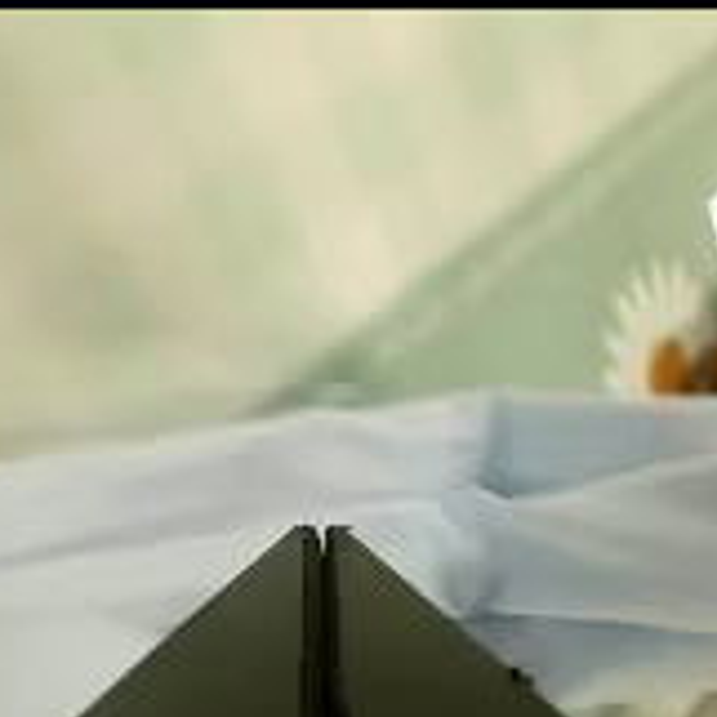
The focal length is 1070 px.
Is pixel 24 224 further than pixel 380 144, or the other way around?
pixel 380 144

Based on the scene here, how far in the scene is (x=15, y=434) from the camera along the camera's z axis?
0.34m

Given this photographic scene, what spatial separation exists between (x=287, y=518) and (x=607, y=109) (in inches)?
10.75

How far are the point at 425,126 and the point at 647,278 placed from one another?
0.18 m

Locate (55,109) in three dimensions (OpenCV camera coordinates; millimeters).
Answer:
(-97, -80, 345)

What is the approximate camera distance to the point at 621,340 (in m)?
0.56

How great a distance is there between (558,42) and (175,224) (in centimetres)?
23.1

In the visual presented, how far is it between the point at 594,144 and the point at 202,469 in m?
0.27

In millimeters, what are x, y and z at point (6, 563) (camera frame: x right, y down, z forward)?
(-112, 66, 338)

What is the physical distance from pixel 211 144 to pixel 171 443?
108 millimetres

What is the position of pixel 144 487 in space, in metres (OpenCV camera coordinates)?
(-0.075, 0.045, 0.371)

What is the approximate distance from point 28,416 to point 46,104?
3.95 inches

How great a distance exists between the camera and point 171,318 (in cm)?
37.9

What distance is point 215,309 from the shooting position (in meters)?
0.39

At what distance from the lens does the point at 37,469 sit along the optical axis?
0.34 meters

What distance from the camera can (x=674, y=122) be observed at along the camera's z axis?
22.89 inches

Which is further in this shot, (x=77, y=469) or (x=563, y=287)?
(x=563, y=287)

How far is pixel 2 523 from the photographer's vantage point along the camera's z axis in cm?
33.7

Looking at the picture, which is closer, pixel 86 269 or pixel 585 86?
pixel 86 269

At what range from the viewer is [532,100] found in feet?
1.65

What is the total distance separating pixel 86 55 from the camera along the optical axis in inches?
13.78
